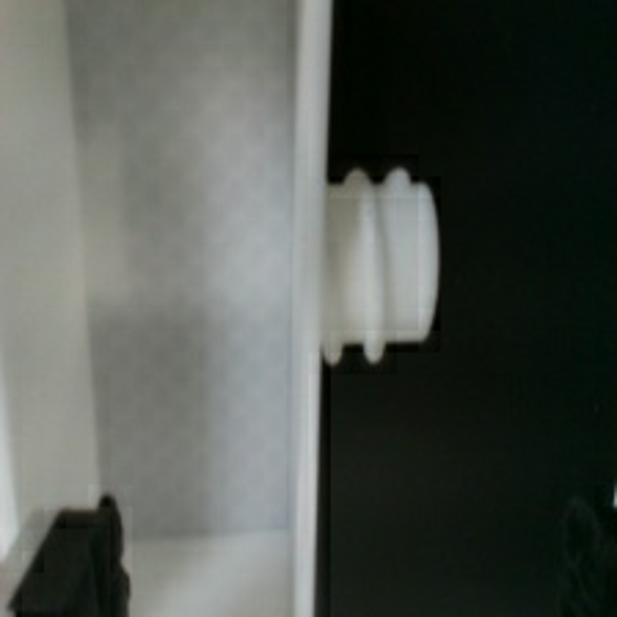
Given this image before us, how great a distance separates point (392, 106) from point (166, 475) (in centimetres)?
9.5

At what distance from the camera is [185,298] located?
0.130 m

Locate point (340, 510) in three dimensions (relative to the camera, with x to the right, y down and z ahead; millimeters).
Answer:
(9, 40, 149)

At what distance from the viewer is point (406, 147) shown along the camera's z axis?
0.129m

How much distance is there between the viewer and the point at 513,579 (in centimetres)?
16.1

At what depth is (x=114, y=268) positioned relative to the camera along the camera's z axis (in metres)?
0.127

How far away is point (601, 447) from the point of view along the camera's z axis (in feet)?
0.505

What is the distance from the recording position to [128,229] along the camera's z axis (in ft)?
0.410

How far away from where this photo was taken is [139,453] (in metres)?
0.138

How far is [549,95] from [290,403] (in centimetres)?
9.5

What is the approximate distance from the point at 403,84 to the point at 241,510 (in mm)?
92

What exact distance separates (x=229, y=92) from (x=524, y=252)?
3.73 inches

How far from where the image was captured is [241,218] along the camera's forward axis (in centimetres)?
12.7

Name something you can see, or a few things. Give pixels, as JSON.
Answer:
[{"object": "ribbed round peg", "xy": [384, 268]}]

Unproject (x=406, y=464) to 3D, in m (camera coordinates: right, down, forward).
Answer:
(0.032, 0.031, 0.149)
